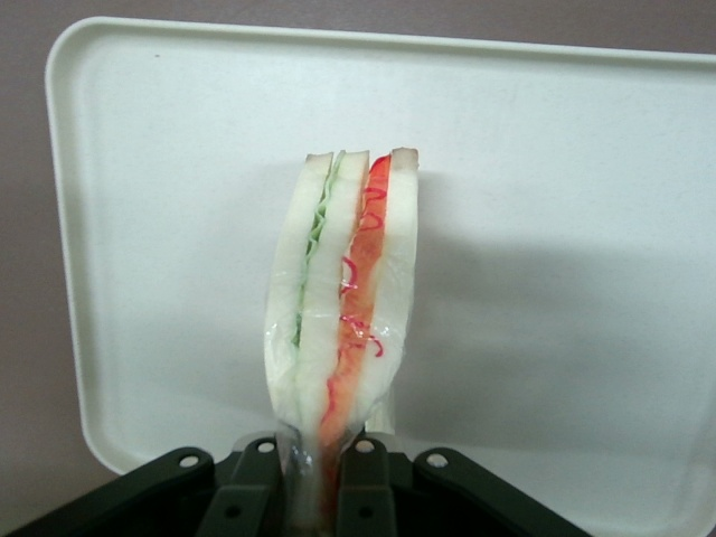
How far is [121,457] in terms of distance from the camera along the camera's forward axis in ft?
0.929

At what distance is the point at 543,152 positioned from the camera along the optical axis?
0.209m

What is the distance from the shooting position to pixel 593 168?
20.8 cm

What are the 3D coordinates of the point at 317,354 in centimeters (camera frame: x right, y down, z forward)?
(-1.3, 2.3, 12.7)

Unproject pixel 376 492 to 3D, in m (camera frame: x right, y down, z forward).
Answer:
(0.003, 0.046, 0.091)

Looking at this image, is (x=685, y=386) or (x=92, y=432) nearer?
(x=685, y=386)

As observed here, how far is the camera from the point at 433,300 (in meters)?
0.234

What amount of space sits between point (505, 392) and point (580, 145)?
0.135 meters

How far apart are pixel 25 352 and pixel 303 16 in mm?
265

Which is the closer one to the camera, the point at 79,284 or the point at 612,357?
the point at 612,357

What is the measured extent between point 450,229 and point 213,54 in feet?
0.484

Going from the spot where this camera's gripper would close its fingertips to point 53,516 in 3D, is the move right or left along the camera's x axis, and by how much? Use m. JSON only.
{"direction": "left", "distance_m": 0.052}

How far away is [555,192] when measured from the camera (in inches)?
8.38

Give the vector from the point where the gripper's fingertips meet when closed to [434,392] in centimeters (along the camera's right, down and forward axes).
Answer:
(5.4, 1.5, 8.4)

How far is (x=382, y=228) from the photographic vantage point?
14.8 cm

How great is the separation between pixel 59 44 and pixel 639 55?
278mm

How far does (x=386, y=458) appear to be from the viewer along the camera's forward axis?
0.371ft

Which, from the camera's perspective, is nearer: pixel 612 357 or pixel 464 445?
pixel 612 357

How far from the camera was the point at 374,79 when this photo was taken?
0.686 ft

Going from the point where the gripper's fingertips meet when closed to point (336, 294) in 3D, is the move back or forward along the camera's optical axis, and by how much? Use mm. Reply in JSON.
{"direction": "back", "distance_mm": 28}

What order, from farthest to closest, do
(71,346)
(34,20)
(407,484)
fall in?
1. (71,346)
2. (34,20)
3. (407,484)

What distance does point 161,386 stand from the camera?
0.884ft

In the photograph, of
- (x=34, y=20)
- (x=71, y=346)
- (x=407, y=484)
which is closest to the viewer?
(x=407, y=484)

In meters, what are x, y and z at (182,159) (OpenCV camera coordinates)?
(-0.095, -0.061, 0.230)

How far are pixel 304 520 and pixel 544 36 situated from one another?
21.5 cm

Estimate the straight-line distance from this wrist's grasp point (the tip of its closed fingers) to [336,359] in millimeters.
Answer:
46

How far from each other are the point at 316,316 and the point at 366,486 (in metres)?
0.053
